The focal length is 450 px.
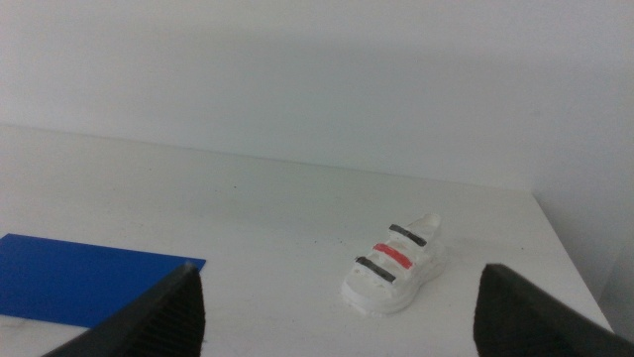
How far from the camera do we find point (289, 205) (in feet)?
1.79

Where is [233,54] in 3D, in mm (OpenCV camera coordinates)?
(-106, -174, 618)

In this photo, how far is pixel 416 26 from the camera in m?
0.57

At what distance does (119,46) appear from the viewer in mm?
628

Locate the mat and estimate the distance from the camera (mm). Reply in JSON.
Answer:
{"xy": [89, 280], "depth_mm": 392}

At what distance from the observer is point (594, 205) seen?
2.079 feet

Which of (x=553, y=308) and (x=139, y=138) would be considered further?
(x=139, y=138)

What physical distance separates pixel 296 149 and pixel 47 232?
0.34 m

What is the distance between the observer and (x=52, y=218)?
477mm

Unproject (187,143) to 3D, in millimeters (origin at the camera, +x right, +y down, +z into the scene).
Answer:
(-187, -57, 682)

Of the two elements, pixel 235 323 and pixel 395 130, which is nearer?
pixel 235 323

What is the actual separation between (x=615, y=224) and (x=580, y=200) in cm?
6.6

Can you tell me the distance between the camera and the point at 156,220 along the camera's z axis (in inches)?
19.27

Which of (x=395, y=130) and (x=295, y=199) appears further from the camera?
(x=395, y=130)

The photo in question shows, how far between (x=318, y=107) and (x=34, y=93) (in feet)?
1.42

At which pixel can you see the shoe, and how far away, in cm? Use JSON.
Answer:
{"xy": [393, 268], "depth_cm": 37.4}

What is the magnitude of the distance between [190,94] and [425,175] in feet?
1.18

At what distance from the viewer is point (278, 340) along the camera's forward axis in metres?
0.34

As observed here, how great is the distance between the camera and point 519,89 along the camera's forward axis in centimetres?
58.6
